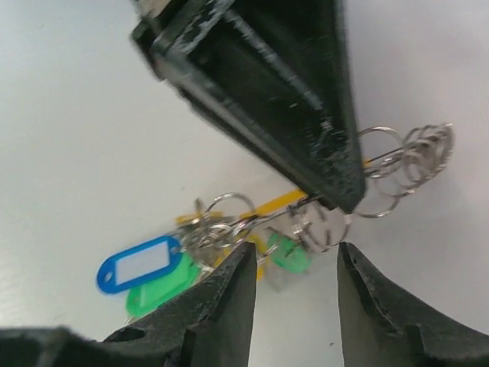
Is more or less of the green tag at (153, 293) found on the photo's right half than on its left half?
less

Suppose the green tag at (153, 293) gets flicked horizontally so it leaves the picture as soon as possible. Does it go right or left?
left

